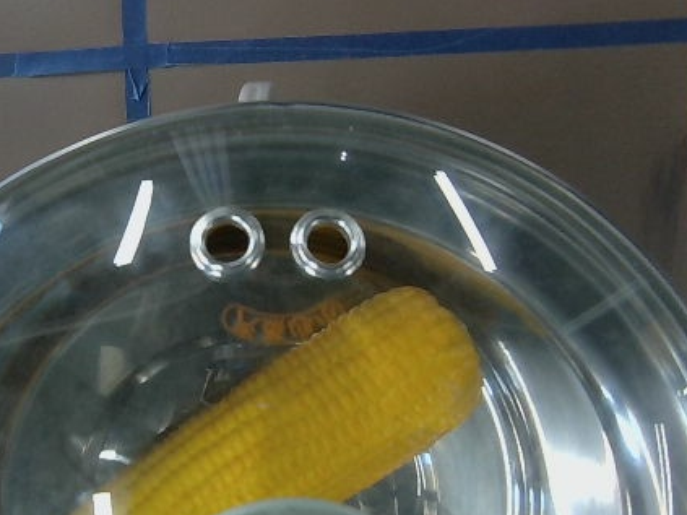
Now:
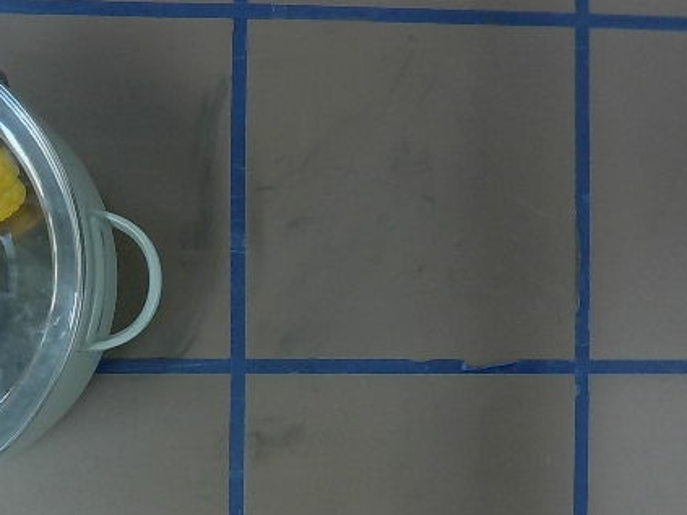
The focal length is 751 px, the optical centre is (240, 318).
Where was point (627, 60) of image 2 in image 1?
out of view
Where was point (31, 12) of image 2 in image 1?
[385, 54]
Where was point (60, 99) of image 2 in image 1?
hidden
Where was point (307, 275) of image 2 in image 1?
out of view
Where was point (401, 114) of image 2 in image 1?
out of view
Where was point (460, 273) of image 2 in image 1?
out of view
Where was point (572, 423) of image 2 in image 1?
out of view
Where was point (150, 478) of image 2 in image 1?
out of view
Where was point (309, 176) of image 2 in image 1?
out of view
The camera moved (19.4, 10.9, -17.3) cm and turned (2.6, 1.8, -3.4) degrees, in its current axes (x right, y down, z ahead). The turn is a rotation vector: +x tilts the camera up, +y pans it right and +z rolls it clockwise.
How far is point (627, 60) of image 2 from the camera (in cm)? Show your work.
In image 1: out of view, so can't triangulate
Depth by eye: about 51.4 cm
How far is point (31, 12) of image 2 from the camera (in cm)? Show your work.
In image 1: (385, 54)
Lens distortion: small
With the camera's turn undone = (385, 54) rotated by (-2.6, -1.8, 3.4) degrees = (373, 101)
Disparity in x = 373 - 31 = 342 px
Pixels from centre = 373 - 240 = 133 px
Depth = (focal length * move right - pixels from centre * move ahead) / disparity = (751 * 19.4 - 133 * (-17.3)) / 342 = (14569.4 - (-2300.9)) / 342 = 16870.3 / 342 = 49.3 cm
